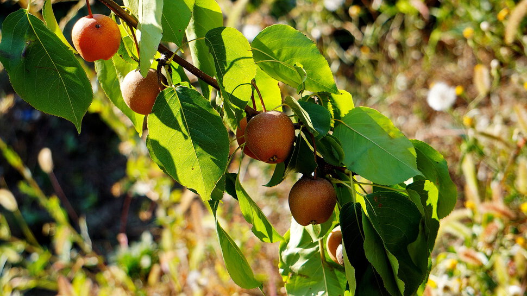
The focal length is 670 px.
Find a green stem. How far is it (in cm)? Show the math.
Pixel: (380, 186)
Edge pixels: (353, 181), (406, 191)
Span in pixels = sqrt((406 - 353)^2 + (191 - 181)^2) = 54 px
Physical span: about 3.7 cm
Depth = focal length * physical span / span in pixels = 670 * 3.7 / 54 = 45.9 cm
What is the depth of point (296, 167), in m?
0.461
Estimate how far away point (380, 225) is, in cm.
44.0
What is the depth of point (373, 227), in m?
0.436
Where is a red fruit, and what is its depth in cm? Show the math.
Pixel: (96, 37)
Edge pixels: (71, 32), (120, 43)
Span in pixels = sqrt((120 - 71)^2 + (43 - 32)^2) = 50 px
Physical span: about 3.4 cm
Depth = focal length * physical span / span in pixels = 670 * 3.4 / 50 = 45.6 cm
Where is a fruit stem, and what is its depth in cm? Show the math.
Pixel: (314, 152)
Edge pixels: (312, 133), (315, 178)
Span in pixels = sqrt((315 - 312)^2 + (178 - 133)^2) = 45 px
Physical span: about 3.0 cm
Depth = focal length * physical span / span in pixels = 670 * 3.0 / 45 = 44.7 cm
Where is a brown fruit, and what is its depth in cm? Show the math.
Pixel: (270, 136)
Edge pixels: (269, 111), (271, 163)
Span in pixels = sqrt((271 - 269)^2 + (163 - 111)^2) = 52 px
Physical span: about 3.4 cm
Depth = focal length * physical span / span in pixels = 670 * 3.4 / 52 = 43.8 cm
